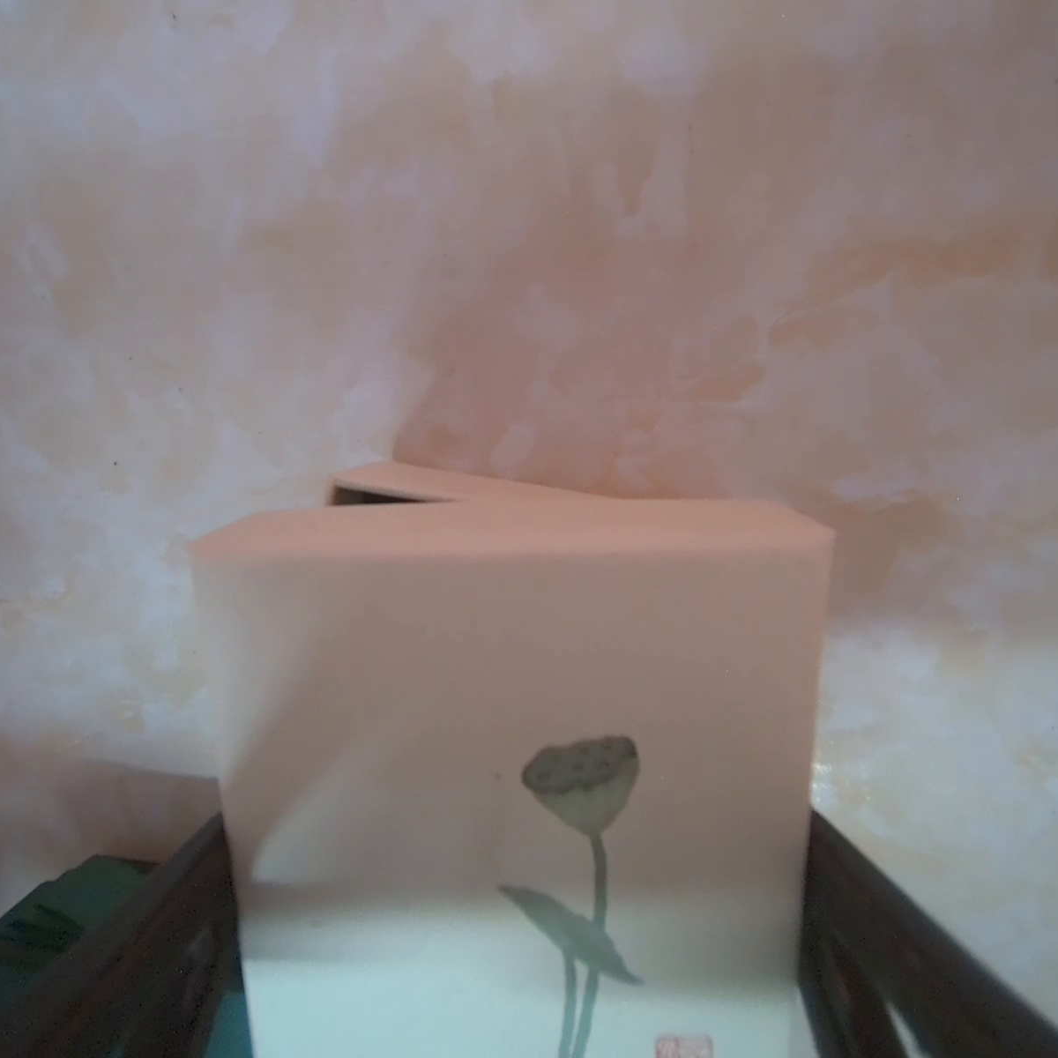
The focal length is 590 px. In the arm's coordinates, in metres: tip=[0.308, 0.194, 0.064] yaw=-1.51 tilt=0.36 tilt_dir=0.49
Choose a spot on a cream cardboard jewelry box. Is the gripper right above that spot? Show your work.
Cream cardboard jewelry box: pixel (525, 879)
Spot straight below the gripper: (511, 849)
Gap right in the picture ≈ 0.004 m
Gap up in the picture ≈ 0.008 m (as if seen from straight overhead; perspective puts the point's pixel below the landing spot)
Picture right, in the arm's axes = (cos(yaw), sin(yaw)) = (cos(-1.51), sin(-1.51)) = (0.061, -0.998)
Picture up, in the arm's axes = (-sin(yaw), cos(yaw)) = (0.998, 0.061)
Move = gap right × picture right + gap up × picture up = 0.004 × (0.061, -0.998) + 0.008 × (0.998, 0.061) = (0.008, -0.004) m
Target = tip + move = (0.308, 0.194) + (0.008, -0.004) = (0.316, 0.190) m
Length of the move = √(0.008² + (-0.004)²) = 0.009 m
Lined up (within 0.02 m)? 0.009 < 0.02, so yes
